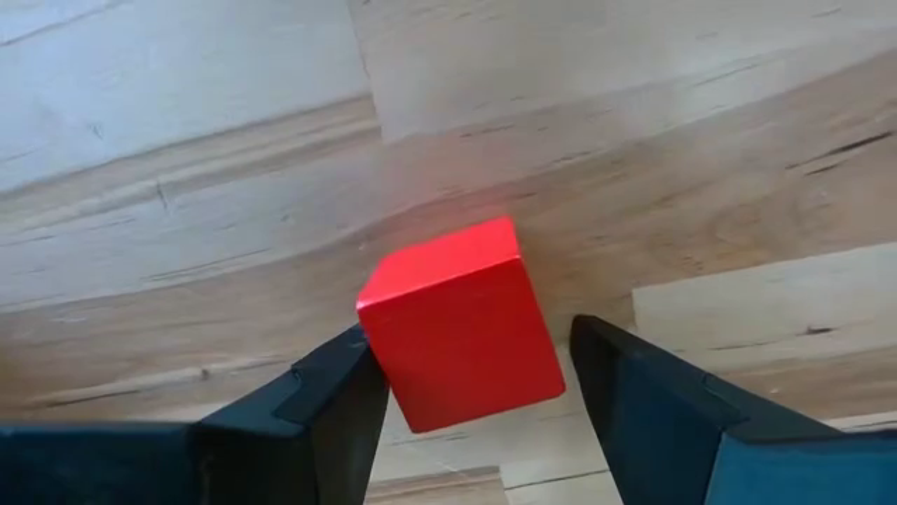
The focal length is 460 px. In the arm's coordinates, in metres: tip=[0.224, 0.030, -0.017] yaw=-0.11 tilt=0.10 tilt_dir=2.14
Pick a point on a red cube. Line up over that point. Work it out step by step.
Red cube: pixel (461, 323)
Where the gripper would land: (493, 336)
Error right in the image ≈ -0.006 m
Error up in the image ≈ 0.014 m
Image right, in the arm's axes = (cos(yaw), sin(yaw)) = (cos(-0.11), sin(-0.11)) = (0.994, -0.110)
Image up, in the arm's axes = (-sin(yaw), cos(yaw)) = (0.110, 0.994)
Move = error right * image right + error up * image up = -0.006 * (0.994, -0.110) + 0.014 * (0.110, 0.994) = (-0.004, 0.015) m
Target = tip + move = (0.224, 0.030) + (-0.004, 0.015) = (0.220, 0.045) m
Length of the move = sqrt((-0.004)^2 + 0.015^2) = 0.016 m
Lined up before the move (within 0.02 m)? 0.016 < 0.02, so yes
